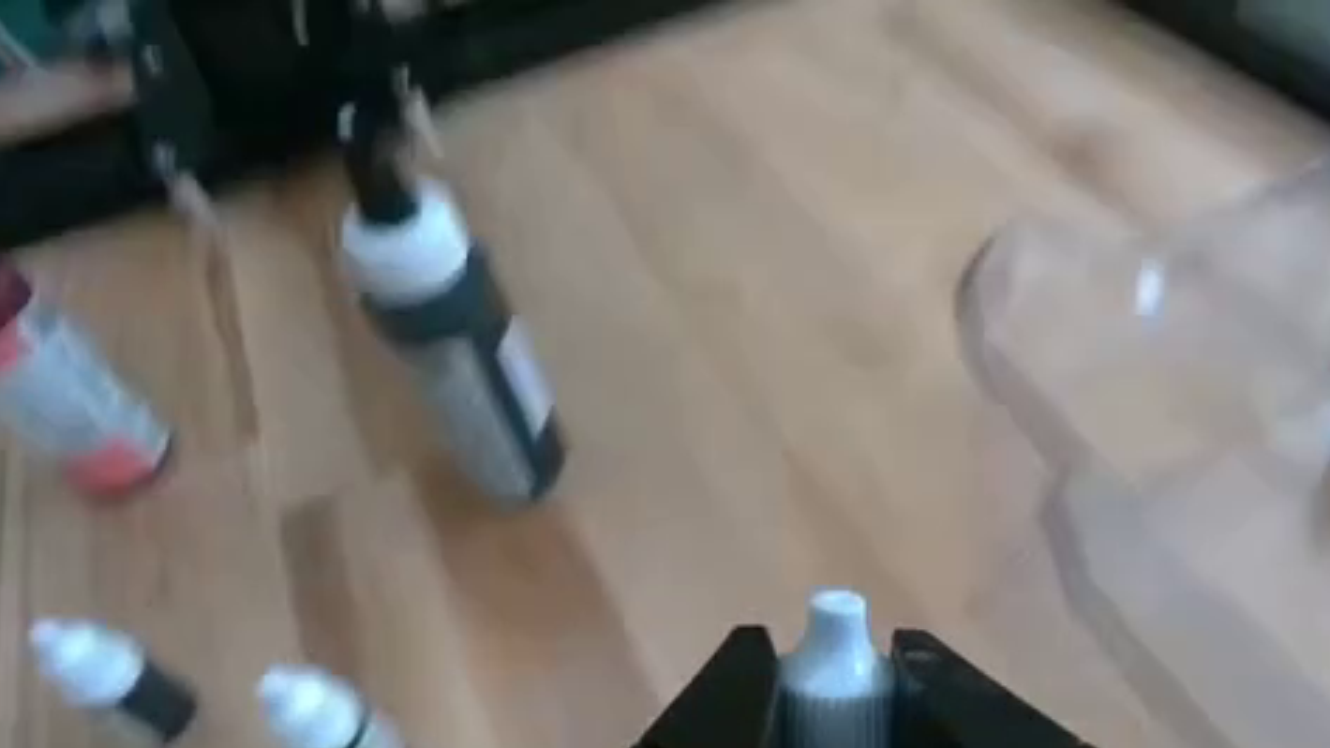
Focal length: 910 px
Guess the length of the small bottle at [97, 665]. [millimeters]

About 47 mm

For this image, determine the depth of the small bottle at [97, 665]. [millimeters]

About 223 mm

